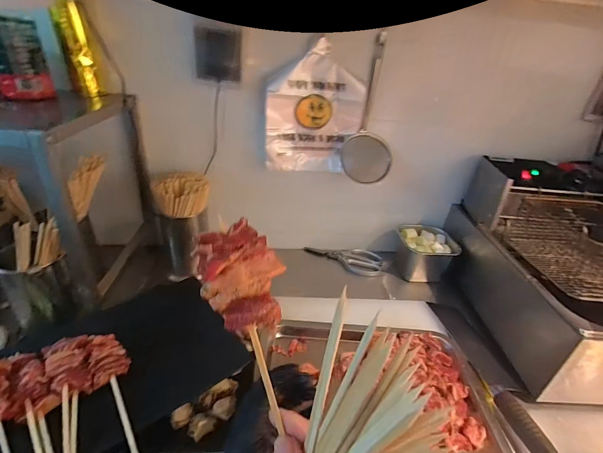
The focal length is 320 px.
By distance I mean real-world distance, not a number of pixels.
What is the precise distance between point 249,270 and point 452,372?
45.8cm

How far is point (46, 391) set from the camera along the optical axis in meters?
0.38

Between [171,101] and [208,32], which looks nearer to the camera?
[208,32]

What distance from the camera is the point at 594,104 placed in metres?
0.67

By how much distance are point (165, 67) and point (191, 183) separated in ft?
0.73

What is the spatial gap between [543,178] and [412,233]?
0.30 m

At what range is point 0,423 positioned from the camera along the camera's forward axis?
347 mm

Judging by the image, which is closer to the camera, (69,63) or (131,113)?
(69,63)

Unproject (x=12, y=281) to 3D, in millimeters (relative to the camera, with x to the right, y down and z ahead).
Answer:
(-437, 84, 481)

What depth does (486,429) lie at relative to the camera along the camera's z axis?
1.444ft

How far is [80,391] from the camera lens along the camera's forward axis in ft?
1.30

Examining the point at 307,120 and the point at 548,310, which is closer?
the point at 548,310

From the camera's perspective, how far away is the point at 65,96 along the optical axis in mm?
560

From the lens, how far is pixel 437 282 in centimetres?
75.4

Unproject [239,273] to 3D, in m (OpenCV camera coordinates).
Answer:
(-0.045, 0.034, 0.233)

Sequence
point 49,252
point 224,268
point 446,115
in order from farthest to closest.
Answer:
point 446,115, point 49,252, point 224,268

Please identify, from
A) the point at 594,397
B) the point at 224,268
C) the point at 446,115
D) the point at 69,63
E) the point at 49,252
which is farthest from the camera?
the point at 446,115

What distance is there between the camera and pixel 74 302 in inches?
20.96

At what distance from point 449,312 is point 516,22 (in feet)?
2.61

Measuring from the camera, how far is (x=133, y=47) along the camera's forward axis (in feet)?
1.88

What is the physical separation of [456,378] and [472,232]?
0.34m

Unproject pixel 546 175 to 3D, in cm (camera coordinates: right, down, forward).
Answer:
(53.5, -11.3, 69.4)

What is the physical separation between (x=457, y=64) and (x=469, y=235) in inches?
25.88
